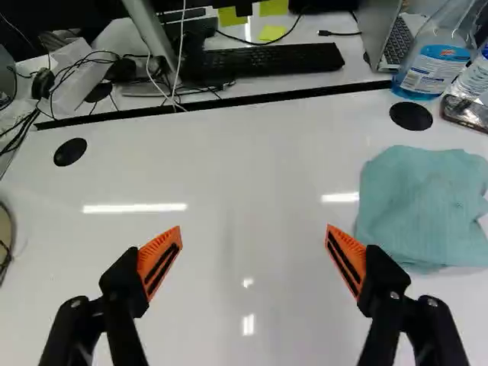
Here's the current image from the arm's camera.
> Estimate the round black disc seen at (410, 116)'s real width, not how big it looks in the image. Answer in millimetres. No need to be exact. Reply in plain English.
A gripper closing on the round black disc seen at (410, 116) needs an opening of about 93 millimetres.
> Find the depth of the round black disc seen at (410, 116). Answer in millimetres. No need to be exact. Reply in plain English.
In this image, the depth of the round black disc seen at (410, 116) is roughly 406 millimetres.
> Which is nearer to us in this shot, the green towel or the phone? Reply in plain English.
Of the green towel and the phone, the lower depth value goes to the green towel.
